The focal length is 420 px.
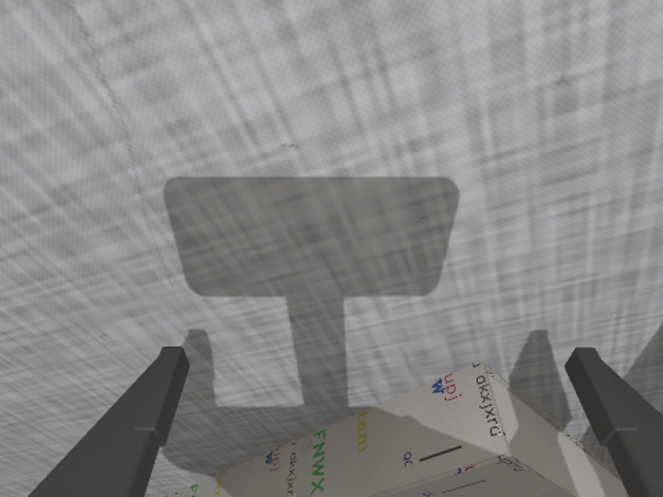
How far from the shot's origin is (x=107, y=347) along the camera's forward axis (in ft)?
0.446

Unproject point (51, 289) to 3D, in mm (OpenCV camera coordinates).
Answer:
(-76, 11, 118)

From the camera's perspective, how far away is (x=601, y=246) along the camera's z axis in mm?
104

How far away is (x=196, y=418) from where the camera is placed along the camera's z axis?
16.8 centimetres

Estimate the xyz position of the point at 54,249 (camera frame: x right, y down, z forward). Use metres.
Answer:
(-0.069, 0.000, 0.108)

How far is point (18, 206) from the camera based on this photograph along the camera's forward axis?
0.099 m

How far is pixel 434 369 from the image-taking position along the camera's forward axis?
142 millimetres

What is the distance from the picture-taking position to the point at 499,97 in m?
0.080

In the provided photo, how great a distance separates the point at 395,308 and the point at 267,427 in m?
0.087

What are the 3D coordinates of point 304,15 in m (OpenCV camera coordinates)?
(-0.004, -0.039, 0.071)

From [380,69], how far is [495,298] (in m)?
0.073

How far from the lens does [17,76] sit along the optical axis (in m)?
0.079

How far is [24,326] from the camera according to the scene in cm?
12.9

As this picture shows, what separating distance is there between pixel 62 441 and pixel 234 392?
8.8cm

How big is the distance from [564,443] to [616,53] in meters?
0.153

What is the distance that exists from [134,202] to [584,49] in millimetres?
96

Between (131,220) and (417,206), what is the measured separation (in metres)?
0.067

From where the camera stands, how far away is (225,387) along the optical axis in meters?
0.152
